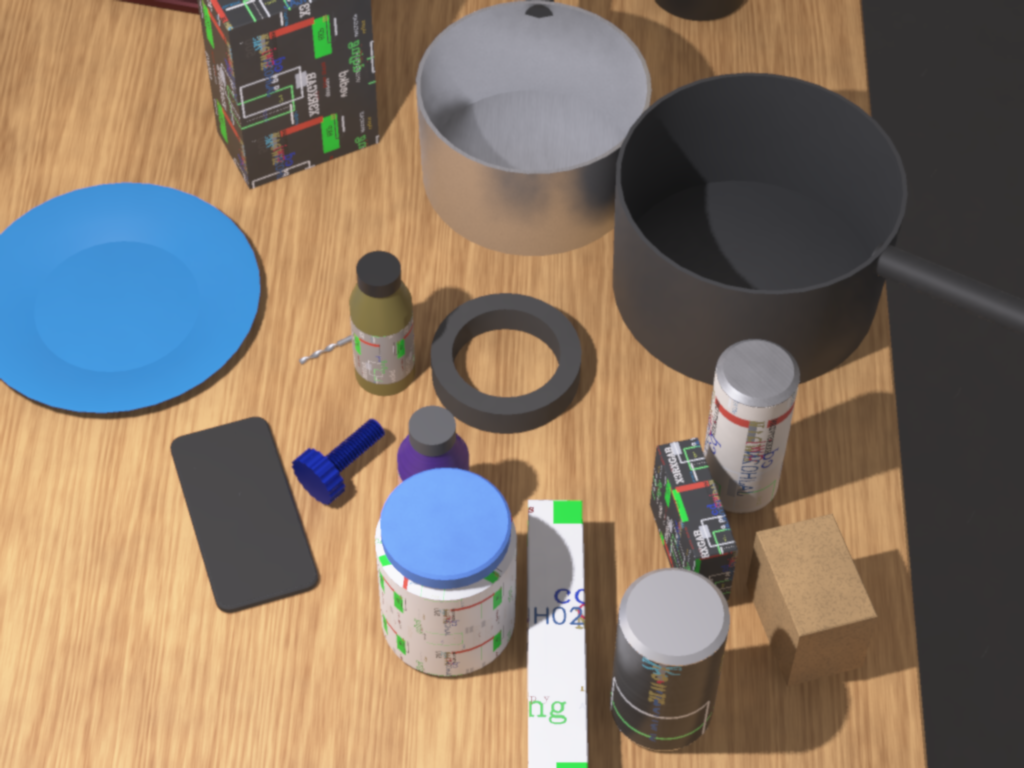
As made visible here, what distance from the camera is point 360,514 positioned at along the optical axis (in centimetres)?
146.3

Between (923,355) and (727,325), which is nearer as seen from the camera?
(727,325)

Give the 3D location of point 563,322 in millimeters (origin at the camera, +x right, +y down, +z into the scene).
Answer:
(36, -43, 1529)

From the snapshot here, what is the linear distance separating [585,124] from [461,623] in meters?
0.487

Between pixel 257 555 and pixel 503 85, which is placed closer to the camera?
pixel 257 555

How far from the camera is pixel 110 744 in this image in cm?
136.3

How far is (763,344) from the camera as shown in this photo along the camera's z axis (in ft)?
4.536

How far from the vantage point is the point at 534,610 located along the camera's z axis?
1.371 meters

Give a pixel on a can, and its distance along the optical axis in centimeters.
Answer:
(750, 422), 137.4 centimeters

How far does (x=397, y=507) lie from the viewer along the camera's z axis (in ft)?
4.334

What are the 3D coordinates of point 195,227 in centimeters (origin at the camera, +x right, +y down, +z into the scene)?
(-23.2, -11.5, 159.0)

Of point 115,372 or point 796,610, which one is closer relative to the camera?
point 796,610

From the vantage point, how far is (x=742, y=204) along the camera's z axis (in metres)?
1.619

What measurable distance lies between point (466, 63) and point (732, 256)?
251mm

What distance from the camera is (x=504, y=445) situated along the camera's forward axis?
1.497m

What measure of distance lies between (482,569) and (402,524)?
5.7 cm

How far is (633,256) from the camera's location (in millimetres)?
1484

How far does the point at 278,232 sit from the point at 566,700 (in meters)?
0.458
